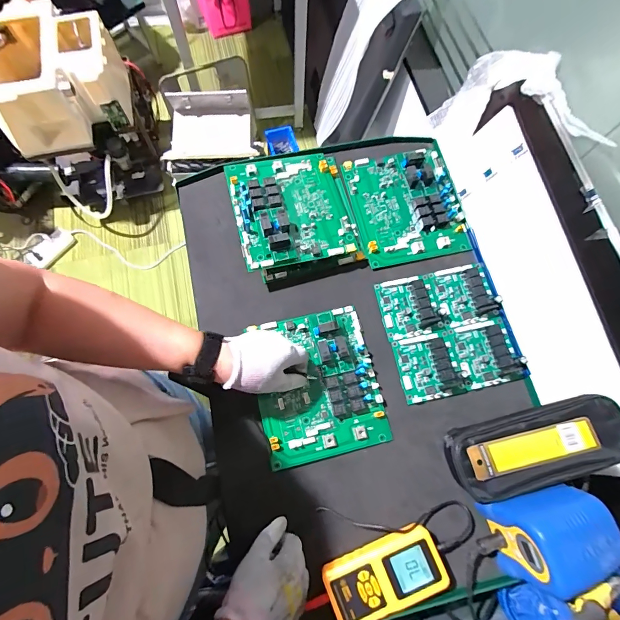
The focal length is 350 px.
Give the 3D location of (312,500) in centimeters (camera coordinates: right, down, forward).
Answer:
(0.1, 25.5, 45.9)

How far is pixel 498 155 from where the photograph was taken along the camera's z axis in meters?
0.870

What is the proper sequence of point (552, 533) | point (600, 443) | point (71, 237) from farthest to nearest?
point (71, 237) → point (600, 443) → point (552, 533)

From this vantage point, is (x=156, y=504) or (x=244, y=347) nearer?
(x=156, y=504)

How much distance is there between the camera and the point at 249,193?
0.529 m

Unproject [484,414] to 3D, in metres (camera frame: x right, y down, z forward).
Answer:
(0.250, 0.151, 0.507)

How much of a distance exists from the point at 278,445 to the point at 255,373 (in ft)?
0.410

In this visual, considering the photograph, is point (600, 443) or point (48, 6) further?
point (48, 6)

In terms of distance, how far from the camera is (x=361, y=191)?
59.7 centimetres

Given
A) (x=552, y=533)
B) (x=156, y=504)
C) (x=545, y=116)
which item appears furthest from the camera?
(x=545, y=116)

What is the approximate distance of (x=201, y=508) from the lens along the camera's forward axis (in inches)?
15.24

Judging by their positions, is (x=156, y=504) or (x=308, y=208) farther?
(x=308, y=208)

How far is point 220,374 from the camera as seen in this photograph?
393 millimetres

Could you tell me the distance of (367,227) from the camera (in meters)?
0.578

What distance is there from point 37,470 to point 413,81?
137.5cm

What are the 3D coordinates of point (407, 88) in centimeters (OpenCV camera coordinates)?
(32.2, -73.7, 118.2)

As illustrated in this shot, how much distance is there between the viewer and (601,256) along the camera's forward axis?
0.699m

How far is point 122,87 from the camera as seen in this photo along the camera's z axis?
3.535ft

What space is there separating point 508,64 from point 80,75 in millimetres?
1194

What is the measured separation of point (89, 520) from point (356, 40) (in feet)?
4.880

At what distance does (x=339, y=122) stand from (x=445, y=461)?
4.288 ft

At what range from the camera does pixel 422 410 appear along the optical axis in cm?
50.5

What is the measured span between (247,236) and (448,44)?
1174mm
